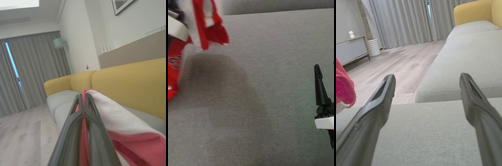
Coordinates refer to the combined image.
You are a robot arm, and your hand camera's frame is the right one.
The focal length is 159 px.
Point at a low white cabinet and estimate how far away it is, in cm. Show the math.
Position in the image: (347, 50)
Edge pixels: (346, 40), (353, 60)
Size in the image = √((353 - 346)² + (60 - 40)²) = 21 px
Physical size ≈ 34.5 cm
Depth = focal length × physical size / size in the image = 159 × 34.5 / 21 = 261.2 cm
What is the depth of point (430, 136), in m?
0.30
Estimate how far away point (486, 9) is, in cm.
241.9
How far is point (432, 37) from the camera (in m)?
3.69
